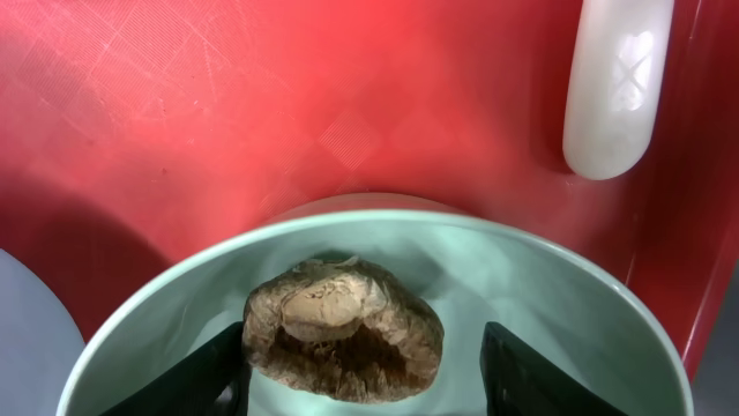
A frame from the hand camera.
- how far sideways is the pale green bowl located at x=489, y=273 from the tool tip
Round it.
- 3 centimetres right
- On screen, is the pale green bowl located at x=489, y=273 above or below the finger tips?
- above
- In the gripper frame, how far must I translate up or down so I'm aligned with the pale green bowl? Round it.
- 1 centimetre up
